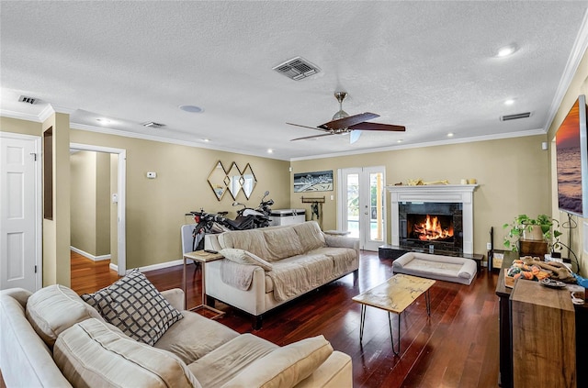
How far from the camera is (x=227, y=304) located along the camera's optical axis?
3.22 m

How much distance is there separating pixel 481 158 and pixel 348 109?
3.37 meters

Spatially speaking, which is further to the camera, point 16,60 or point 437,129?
point 437,129

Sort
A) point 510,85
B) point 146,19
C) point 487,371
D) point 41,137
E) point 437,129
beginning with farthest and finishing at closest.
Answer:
point 437,129 > point 41,137 > point 510,85 > point 487,371 > point 146,19

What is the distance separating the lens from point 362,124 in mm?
3092

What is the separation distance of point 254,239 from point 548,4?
3446 mm

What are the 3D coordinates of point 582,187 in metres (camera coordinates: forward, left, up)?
(2.06, -2.11, 0.05)

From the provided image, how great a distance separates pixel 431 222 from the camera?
5812 millimetres

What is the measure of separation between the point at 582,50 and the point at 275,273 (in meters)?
3.24

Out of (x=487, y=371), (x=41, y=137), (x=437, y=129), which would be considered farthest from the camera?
(x=437, y=129)

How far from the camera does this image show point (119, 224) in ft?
15.6

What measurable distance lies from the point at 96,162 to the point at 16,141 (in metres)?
2.38

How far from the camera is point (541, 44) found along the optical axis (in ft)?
6.89

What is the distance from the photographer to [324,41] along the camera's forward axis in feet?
6.72

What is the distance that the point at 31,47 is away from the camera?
213 cm

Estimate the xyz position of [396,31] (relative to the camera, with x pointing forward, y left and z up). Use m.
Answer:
(1.94, -0.71, 1.13)

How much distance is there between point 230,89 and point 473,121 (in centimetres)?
366

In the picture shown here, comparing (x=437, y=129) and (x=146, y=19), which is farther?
(x=437, y=129)

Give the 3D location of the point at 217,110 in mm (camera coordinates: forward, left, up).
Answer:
(3699, 1010, 1101)

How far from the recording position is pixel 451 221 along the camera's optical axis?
18.2ft

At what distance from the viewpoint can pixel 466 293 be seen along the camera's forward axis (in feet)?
12.4

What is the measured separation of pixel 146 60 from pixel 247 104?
1.29m

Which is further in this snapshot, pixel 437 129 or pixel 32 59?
pixel 437 129
